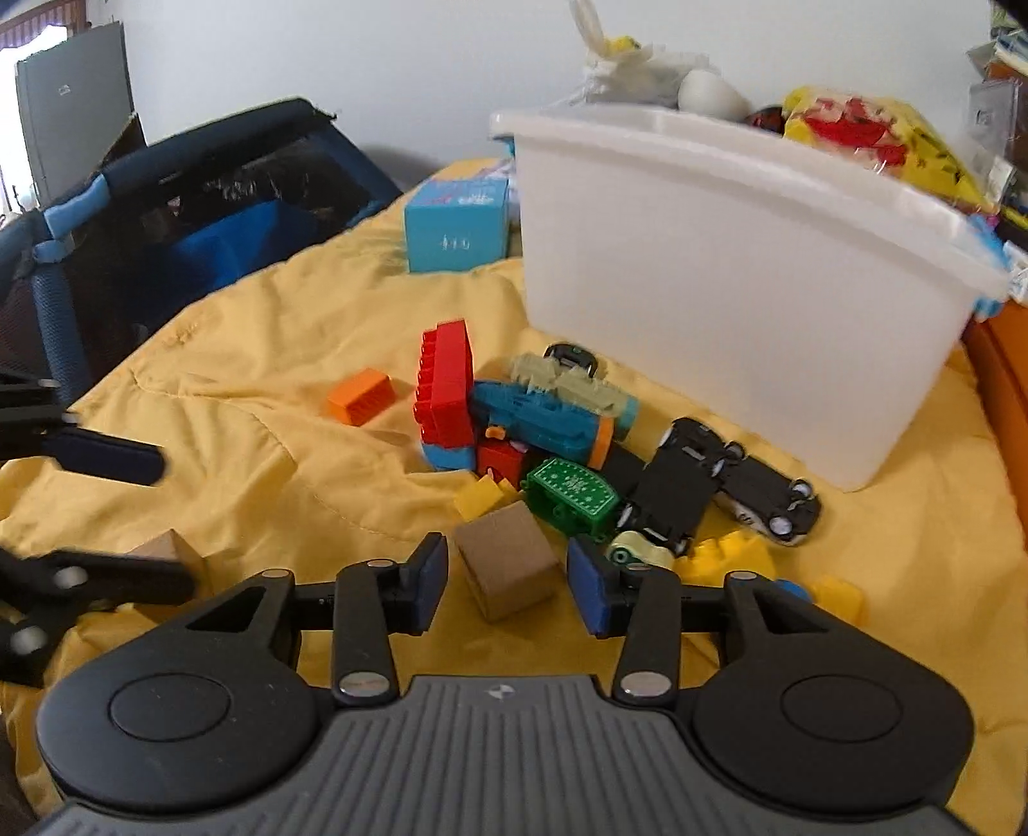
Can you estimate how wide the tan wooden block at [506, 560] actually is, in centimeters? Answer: Looks like 2.9 cm.
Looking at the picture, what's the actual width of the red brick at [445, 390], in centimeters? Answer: It measures about 2.4 cm.
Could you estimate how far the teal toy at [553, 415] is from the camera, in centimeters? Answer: Close to 19.0 cm.
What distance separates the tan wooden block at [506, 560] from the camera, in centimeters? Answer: The depth is 15.2 cm.
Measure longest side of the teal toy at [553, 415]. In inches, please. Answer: 2.3 in.
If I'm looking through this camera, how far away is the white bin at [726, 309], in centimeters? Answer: Somewhere near 19.4 cm.
